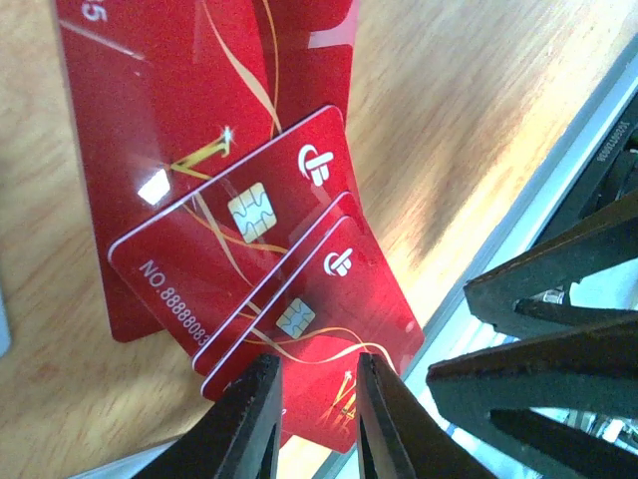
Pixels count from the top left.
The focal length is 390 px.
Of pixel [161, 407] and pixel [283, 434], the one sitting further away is pixel [283, 434].
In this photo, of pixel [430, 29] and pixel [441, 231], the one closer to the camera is pixel [430, 29].
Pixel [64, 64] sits 5.1 cm from the camera.
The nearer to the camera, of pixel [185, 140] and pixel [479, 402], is pixel [185, 140].
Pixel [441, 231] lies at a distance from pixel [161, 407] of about 10.2 cm.
